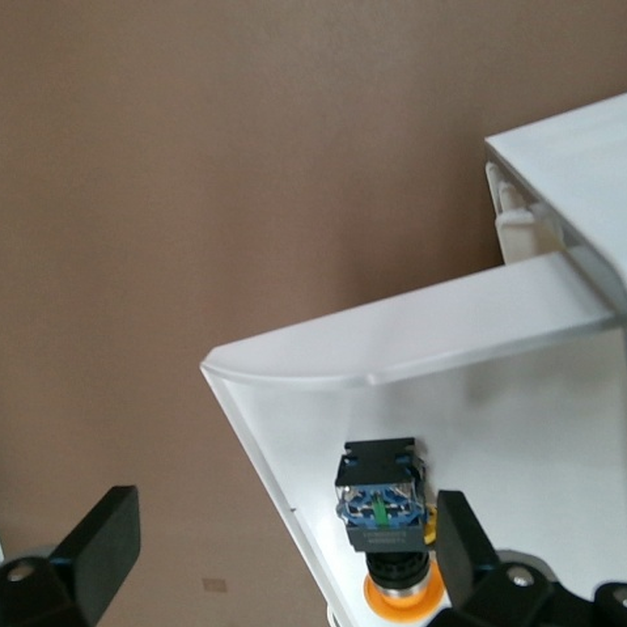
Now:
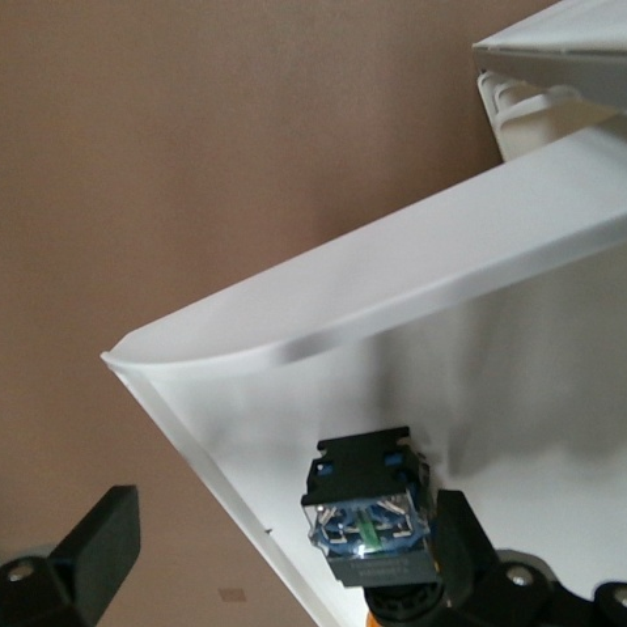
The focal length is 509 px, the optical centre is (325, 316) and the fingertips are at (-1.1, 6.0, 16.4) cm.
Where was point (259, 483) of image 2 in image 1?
[293, 472]
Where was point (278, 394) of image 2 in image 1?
[318, 405]
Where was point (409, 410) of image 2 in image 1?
[415, 425]
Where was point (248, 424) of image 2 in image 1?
[291, 426]
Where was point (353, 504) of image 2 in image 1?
[371, 488]
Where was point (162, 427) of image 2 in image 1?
[232, 422]
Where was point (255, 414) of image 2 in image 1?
[301, 419]
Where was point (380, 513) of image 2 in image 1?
[390, 496]
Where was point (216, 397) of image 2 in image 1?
[273, 403]
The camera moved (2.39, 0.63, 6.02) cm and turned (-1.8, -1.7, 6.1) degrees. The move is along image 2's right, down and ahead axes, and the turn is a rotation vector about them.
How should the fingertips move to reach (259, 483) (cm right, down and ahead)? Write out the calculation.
Match in image 1: (293, 472)
Lens distortion: small
Corrected for the turn = (293, 472) rotated by (1.8, 1.7, -6.1) degrees = (324, 456)
Shift in x = 324 − 259 = 65 px
Pixels from centre = 324 − 325 = -1 px
Depth = (focal length × move right − pixels from centre × move ahead) / shift = (509 × 2.39 − (-1) × 6.02) / 65 = (1216.51 − (-6.02)) / 65 = 1222.53 / 65 = 18.8 cm
Right of the camera = (x − centre x) × depth / focal length = (259 − 325) × 18.8 / 509 = -2.4 cm
Down from the camera = (y − centre y) × depth / focal length = (483 − 316) × 18.8 / 509 = 6.2 cm
From the fingertips = (right, down, depth) − fingertips = (-2.4, 6.2, 18.8) − (-1.1, 6.0, 16.4) = (-1.3, 0.2, 2.4) cm
Between the fingers? no
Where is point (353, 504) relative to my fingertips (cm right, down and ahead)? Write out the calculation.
Match in image 1: (371, 488)
Lens distortion: small
Corrected for the turn = (371, 488) rotated by (1.8, 1.7, -6.1) degrees = (403, 464)
Shift in x = 403 − 353 = 50 px
Pixels from centre = 403 − 325 = 78 px
Depth = (focal length × move right − pixels from centre × move ahead) / shift = (509 × 2.39 − 78 × 6.02) / 50 = (1216.51 − 469.56) / 50 = 746.95 / 50 = 14.9 cm
Right of the camera = (x − centre x) × depth / focal length = (353 − 325) × 14.9 / 509 = 0.8 cm
Down from the camera = (y − centre y) × depth / focal length = (504 − 316) × 14.9 / 509 = 5.5 cm
From the fingertips = (right, down, depth) − fingertips = (0.8, 5.5, 14.9) − (-1.1, 6.0, 16.4) = (1.9, -0.5, -1.5) cm
Between the fingers? yes
